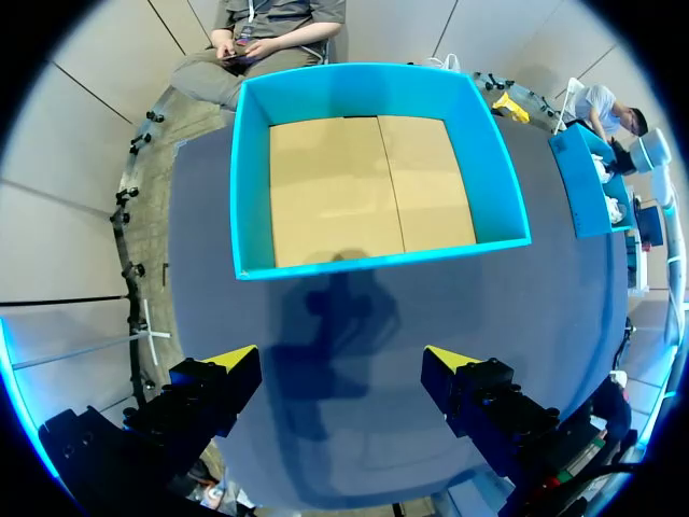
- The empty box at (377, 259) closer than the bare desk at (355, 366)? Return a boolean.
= true
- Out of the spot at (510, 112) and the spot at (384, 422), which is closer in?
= spot at (384, 422)
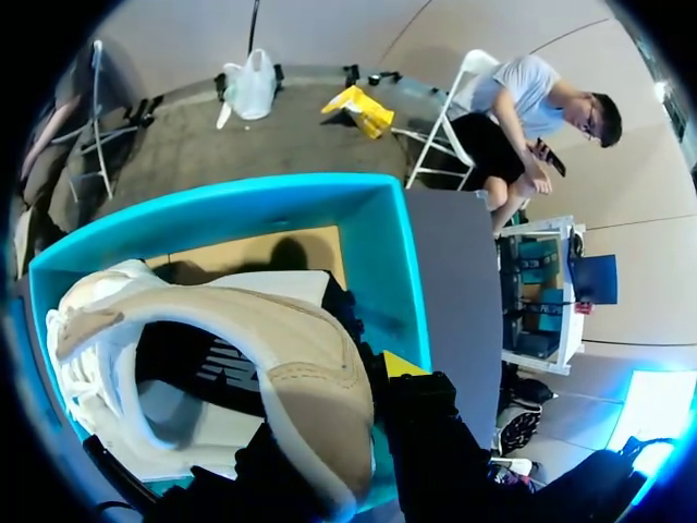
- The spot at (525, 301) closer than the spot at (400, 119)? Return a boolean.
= true
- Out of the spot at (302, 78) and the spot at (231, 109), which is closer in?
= spot at (231, 109)
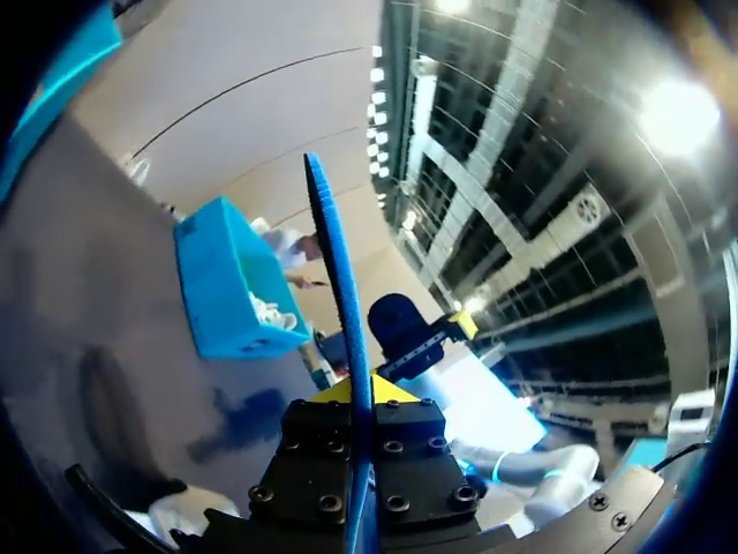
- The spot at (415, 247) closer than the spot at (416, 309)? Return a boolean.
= false
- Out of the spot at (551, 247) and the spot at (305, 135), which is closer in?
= spot at (305, 135)
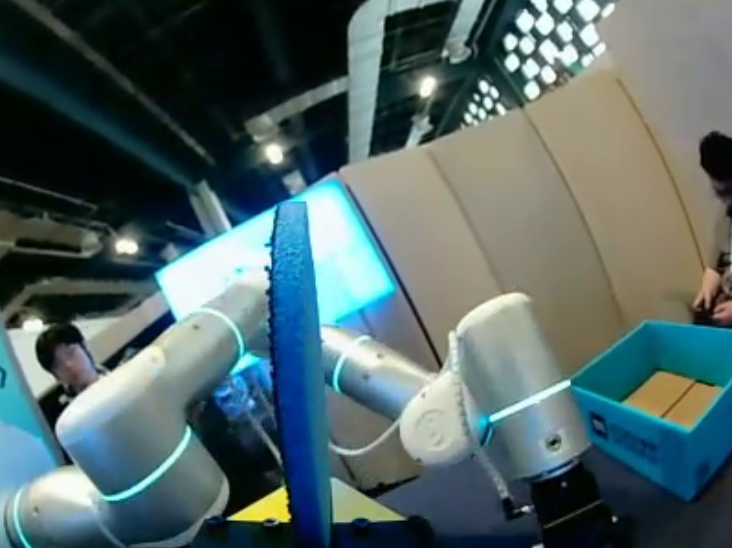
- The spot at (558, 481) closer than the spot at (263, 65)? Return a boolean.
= true
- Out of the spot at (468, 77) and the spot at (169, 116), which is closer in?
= spot at (169, 116)
